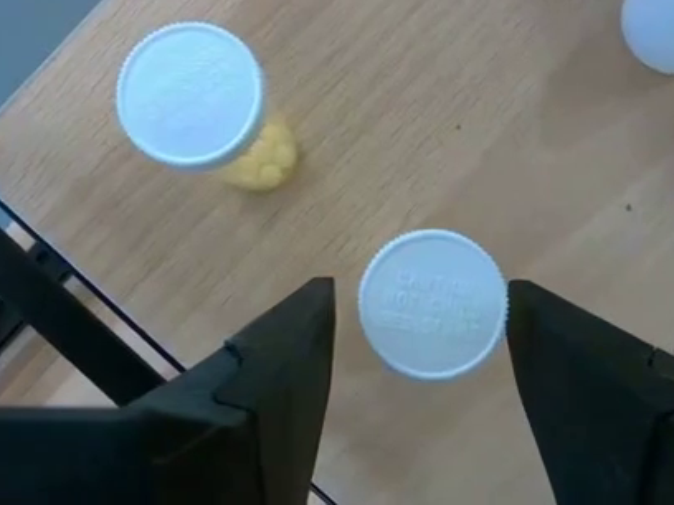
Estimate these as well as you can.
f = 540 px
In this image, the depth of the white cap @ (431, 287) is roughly 93 mm.
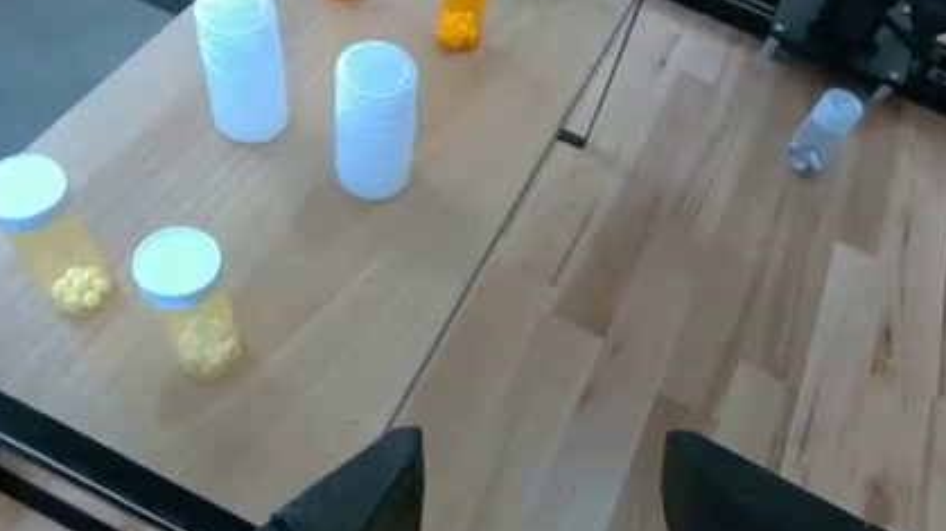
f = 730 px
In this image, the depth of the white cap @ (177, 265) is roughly 224 mm.
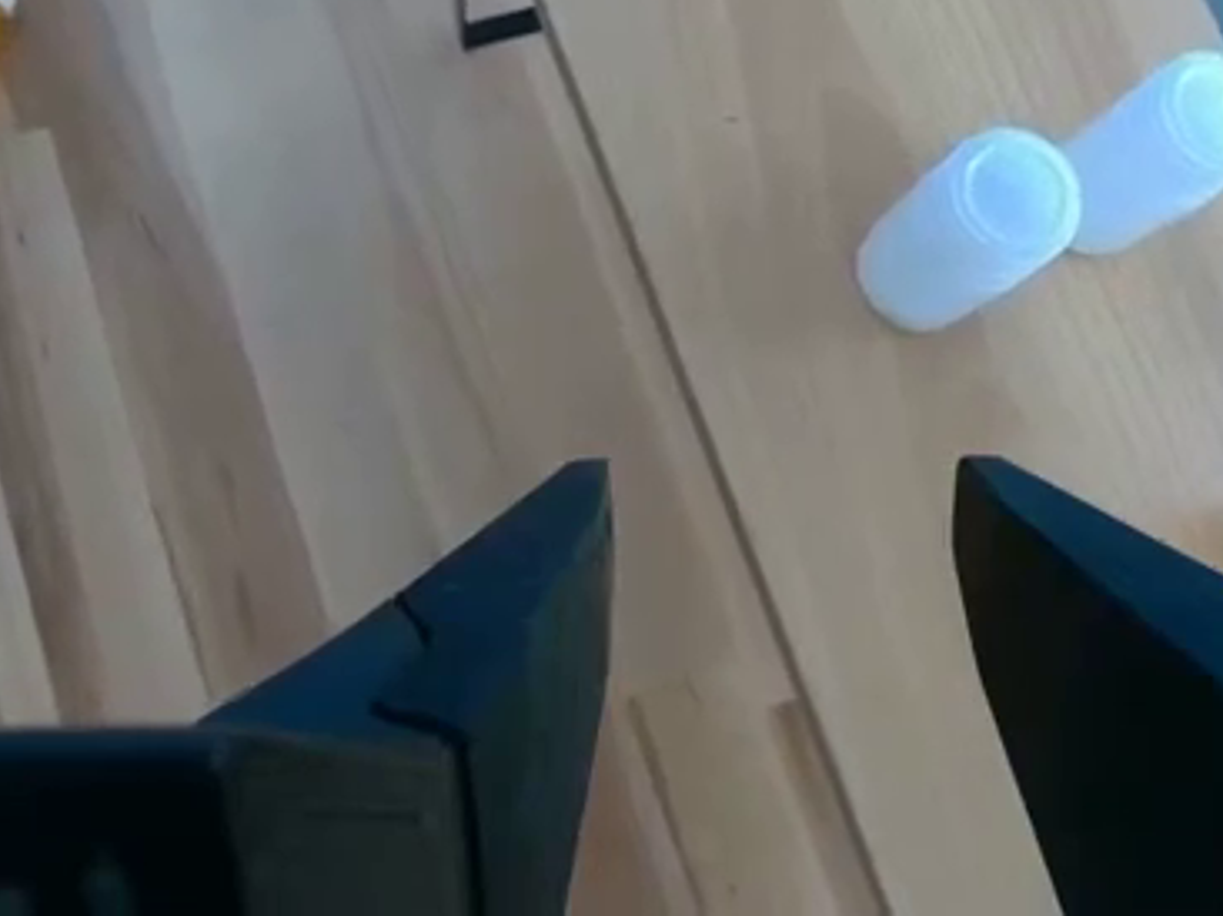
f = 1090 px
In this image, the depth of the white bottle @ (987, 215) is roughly 230 mm.
